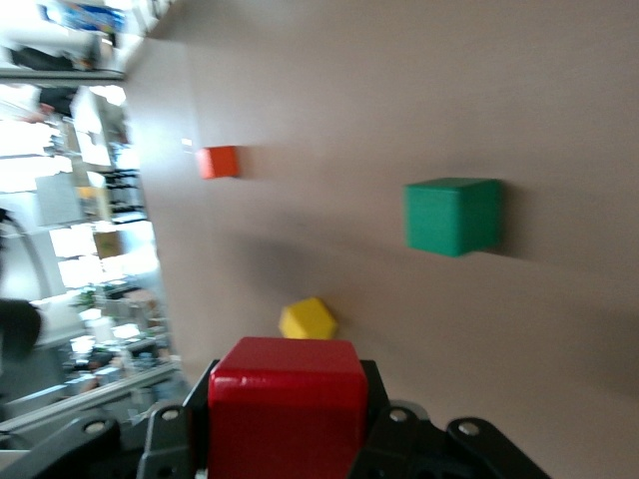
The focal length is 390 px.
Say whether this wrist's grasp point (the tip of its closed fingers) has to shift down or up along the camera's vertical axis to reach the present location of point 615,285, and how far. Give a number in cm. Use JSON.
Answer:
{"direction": "up", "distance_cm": 3.2}

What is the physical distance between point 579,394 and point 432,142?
0.22m

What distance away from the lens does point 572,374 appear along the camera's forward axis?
0.27 meters

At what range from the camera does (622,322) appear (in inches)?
9.26

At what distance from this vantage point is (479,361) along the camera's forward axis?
1.085 ft

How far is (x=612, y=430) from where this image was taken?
0.25 meters

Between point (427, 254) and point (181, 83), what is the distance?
73.2 cm

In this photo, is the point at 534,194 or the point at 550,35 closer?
the point at 550,35

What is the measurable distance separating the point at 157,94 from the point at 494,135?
3.284 ft

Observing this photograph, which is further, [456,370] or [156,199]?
[156,199]

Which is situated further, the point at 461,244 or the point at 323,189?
the point at 323,189

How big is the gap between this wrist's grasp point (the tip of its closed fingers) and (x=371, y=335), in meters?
0.30

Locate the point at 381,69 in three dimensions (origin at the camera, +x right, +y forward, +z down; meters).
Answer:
(0.055, 0.355, -0.159)

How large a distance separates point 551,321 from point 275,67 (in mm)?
434

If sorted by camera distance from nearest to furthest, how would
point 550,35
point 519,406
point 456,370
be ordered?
point 550,35 < point 519,406 < point 456,370

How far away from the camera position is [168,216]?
1.21 m

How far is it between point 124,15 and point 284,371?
140.3 centimetres

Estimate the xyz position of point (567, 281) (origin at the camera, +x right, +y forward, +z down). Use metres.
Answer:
(0.165, 0.257, 0.027)

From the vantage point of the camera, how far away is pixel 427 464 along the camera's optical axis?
103 millimetres

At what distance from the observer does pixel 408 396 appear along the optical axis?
41.8cm

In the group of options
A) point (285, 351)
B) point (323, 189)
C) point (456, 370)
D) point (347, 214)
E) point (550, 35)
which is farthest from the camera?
point (323, 189)

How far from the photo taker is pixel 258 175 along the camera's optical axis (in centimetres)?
61.7

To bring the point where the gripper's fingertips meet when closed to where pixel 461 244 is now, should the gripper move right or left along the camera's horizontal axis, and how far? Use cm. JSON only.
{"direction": "right", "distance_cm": 10.8}

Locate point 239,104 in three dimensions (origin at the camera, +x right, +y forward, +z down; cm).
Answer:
(-13.3, 62.0, -22.1)

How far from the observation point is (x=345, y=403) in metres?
0.12

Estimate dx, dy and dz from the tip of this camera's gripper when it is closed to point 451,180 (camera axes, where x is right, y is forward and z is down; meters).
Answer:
(0.110, 0.132, -0.107)

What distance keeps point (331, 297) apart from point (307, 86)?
0.867 ft
